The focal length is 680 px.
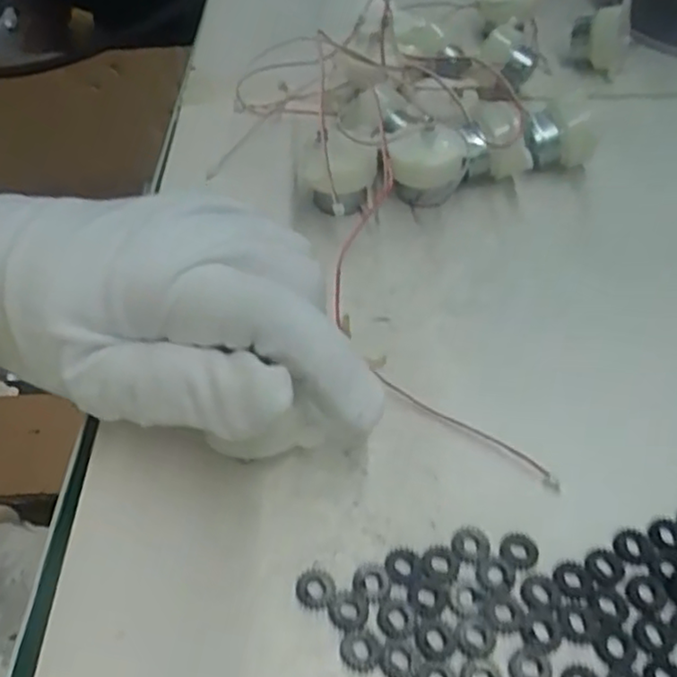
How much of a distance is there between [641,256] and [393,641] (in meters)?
0.19

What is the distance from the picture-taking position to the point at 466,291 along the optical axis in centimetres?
26.2

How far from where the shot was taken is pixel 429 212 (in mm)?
298

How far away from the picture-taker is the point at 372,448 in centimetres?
21.5

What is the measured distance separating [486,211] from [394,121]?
0.06 metres

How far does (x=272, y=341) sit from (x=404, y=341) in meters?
0.07

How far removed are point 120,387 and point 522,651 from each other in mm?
129

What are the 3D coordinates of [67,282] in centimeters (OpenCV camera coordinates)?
(-8.0, -1.7, 19.8)

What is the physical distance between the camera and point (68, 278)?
19.9 cm

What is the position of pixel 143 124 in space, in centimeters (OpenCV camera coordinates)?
(-20.0, -22.1, 69.0)

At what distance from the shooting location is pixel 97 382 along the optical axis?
0.19m

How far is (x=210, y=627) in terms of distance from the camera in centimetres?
17.8

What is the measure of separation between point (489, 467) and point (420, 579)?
0.04m

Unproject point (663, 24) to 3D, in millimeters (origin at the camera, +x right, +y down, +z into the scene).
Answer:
(184, -177, 386)

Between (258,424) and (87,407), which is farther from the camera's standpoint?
(87,407)

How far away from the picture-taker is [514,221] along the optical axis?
293 mm

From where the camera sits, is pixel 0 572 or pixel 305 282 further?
pixel 0 572

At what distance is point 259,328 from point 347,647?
87 mm

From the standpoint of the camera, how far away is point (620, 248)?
0.29 m

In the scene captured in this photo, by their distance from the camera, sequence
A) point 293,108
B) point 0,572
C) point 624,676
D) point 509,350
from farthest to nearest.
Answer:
1. point 293,108
2. point 0,572
3. point 509,350
4. point 624,676

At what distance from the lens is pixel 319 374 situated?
19.0cm

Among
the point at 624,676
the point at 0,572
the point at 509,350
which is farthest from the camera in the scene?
the point at 0,572

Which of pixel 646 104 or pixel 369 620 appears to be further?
pixel 646 104
